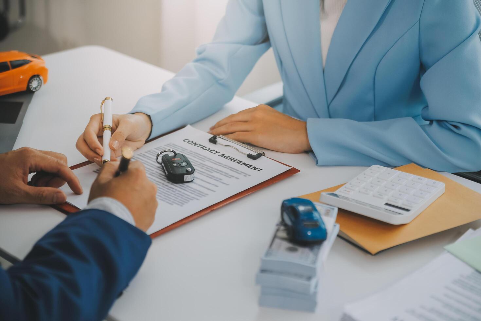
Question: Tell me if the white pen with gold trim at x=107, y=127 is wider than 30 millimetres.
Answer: no

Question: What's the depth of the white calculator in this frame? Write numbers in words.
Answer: nine hundred thirty-one millimetres

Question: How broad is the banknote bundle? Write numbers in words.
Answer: seventy-two millimetres

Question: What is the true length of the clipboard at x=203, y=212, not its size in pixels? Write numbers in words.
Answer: three hundred fifty-three millimetres

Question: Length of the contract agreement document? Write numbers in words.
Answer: three hundred forty-five millimetres

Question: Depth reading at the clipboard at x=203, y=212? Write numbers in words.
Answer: nine hundred twenty-seven millimetres

